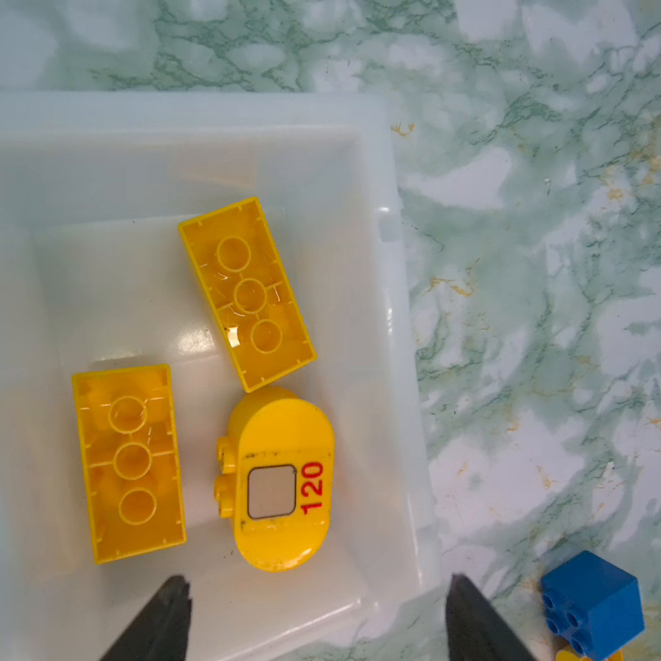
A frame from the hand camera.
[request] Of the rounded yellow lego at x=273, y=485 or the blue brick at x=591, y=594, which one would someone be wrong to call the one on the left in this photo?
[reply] the blue brick
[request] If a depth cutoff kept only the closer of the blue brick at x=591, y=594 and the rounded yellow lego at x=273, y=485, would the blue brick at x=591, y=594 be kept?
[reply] no
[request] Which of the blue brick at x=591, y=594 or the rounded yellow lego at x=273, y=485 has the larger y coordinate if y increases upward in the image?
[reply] the rounded yellow lego
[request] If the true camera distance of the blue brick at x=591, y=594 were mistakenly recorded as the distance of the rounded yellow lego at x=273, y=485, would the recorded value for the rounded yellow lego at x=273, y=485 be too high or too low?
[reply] too high
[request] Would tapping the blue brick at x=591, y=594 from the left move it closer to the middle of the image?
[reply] no
